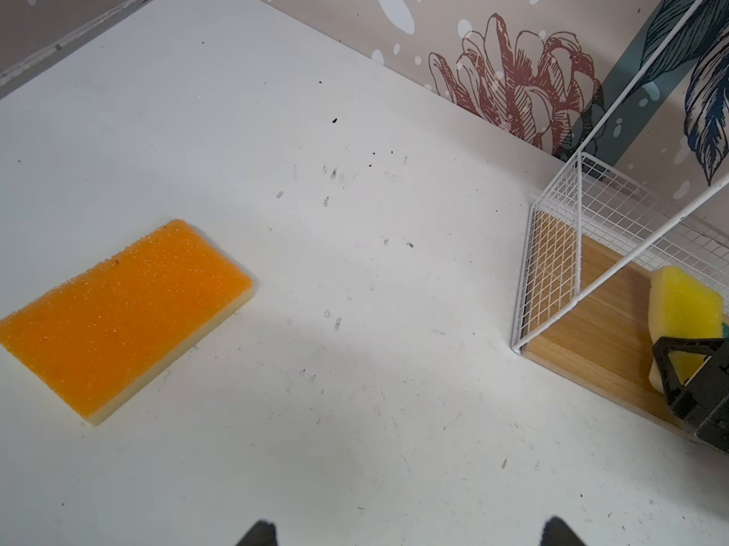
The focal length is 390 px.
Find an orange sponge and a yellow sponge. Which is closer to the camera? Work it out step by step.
Orange sponge: pixel (106, 330), depth ~ 21.6 cm
Yellow sponge: pixel (684, 304), depth ~ 36.2 cm
Depths: 21.6 < 36.2
Closer: orange sponge
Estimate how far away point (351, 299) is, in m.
0.308
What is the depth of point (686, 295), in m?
0.366
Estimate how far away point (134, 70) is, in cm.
34.3
